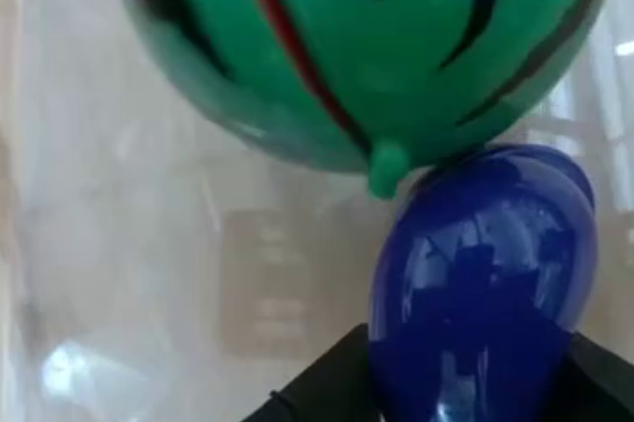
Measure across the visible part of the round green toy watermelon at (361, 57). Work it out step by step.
Physical span ~ 4.8 cm
Endpoints: (156, 57), (571, 57)
Apparent span = 571 - 156 = 415 px
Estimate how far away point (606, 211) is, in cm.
10.9
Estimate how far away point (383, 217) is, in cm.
11.3
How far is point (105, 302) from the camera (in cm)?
12.1
